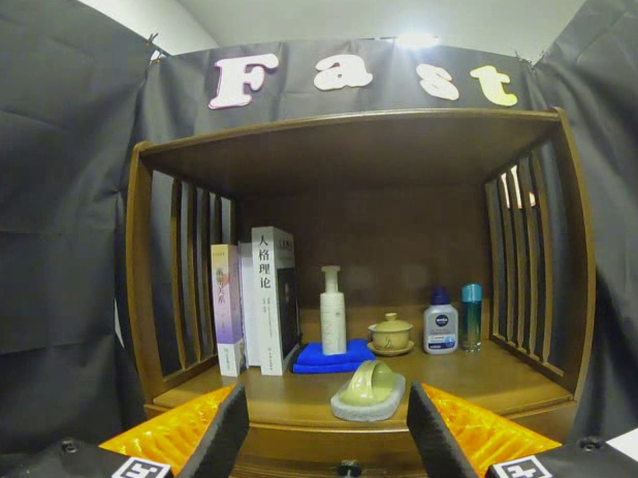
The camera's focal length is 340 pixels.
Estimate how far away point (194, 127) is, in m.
1.18
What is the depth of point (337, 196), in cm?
70.3
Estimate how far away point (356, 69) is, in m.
1.28
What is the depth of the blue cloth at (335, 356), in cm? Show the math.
Actual span ≈ 12.5 cm
Opposite edges: (296, 360), (373, 353)
Span in pixels = sqrt((373 - 296)^2 + (360 - 353)^2) = 77 px
Depth = focal length * actual span / span in pixels = 340 * 12.5 / 77 = 55.2 cm
